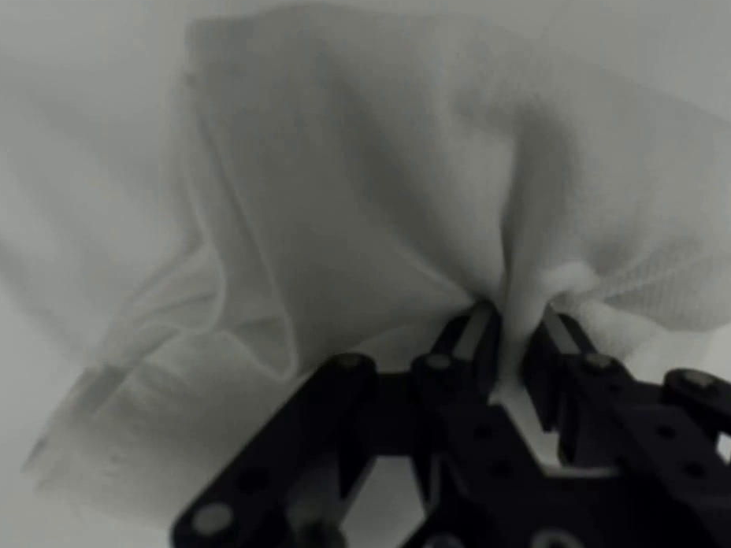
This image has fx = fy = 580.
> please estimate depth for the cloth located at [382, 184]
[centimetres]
Depth: 14.6cm.
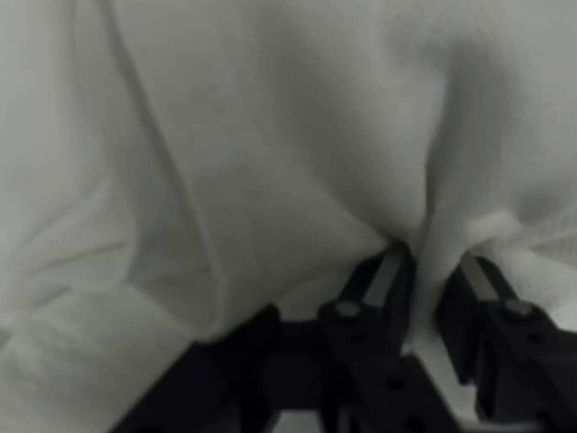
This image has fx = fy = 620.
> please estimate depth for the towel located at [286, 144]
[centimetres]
Depth: 14.7cm.
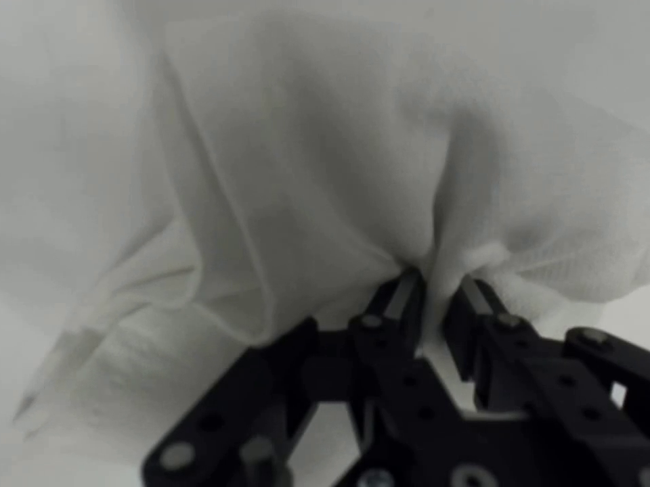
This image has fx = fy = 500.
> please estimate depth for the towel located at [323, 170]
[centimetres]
Depth: 14.4cm.
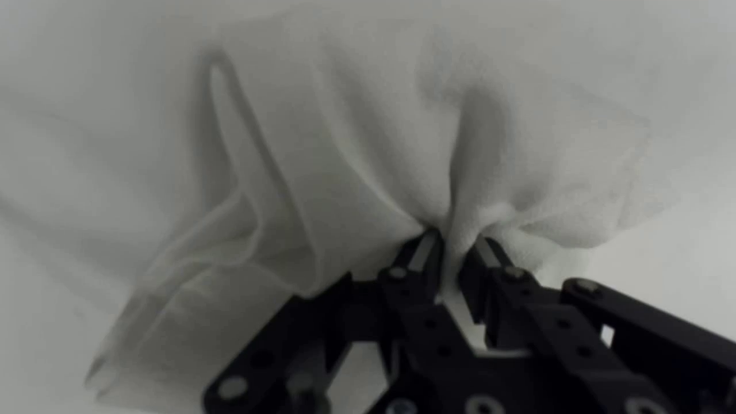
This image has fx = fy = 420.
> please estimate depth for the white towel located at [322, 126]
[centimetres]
Depth: 14.1cm.
